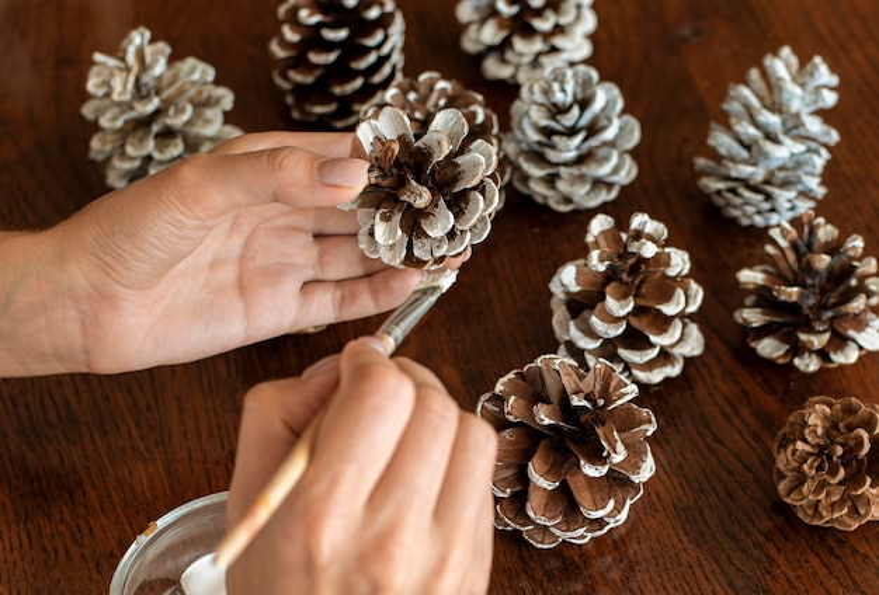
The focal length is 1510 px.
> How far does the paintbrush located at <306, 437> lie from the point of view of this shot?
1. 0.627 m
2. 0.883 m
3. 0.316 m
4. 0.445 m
4
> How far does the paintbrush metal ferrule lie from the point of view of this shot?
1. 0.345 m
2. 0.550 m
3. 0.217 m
2
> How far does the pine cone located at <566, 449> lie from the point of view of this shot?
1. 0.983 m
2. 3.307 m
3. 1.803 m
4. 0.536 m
4
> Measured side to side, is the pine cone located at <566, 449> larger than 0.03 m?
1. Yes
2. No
1
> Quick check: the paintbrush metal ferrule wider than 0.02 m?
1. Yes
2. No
2
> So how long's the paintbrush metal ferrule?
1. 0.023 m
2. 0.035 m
2
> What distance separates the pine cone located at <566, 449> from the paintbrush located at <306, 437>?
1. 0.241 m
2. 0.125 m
2
